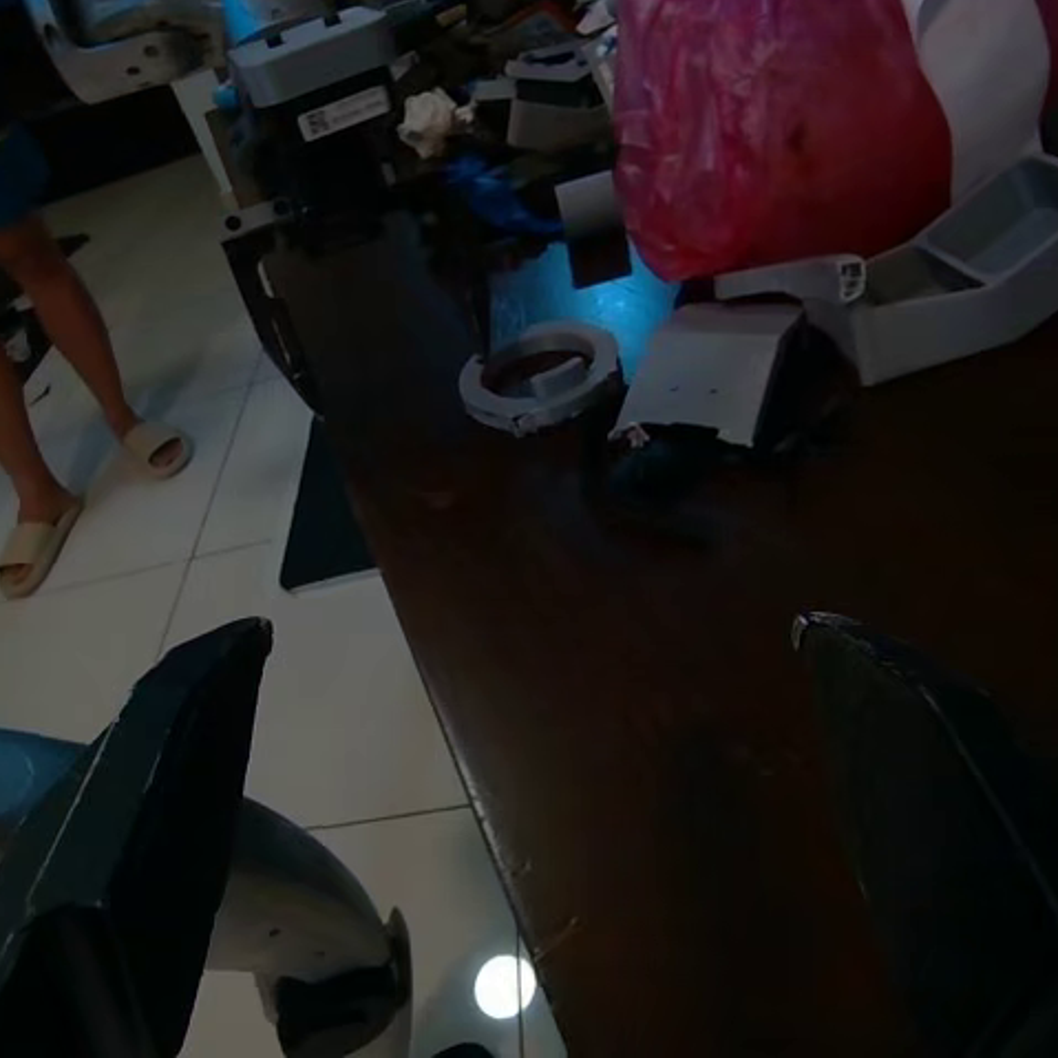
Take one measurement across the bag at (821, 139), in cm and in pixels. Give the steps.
Physical span ≈ 16.1 cm
Edges: (619, 139), (1034, 139)
Apparent span = 1034 - 619 = 415 px
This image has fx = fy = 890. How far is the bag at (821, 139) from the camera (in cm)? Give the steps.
Depth = focal length * physical span / apparent span = 890 * 16.1 / 415 = 34.5 cm
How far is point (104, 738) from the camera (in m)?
0.080
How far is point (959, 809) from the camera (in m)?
0.074
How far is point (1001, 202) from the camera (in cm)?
32.7
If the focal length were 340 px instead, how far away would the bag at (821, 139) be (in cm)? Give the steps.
Depth = focal length * physical span / apparent span = 340 * 16.1 / 415 = 13.2 cm
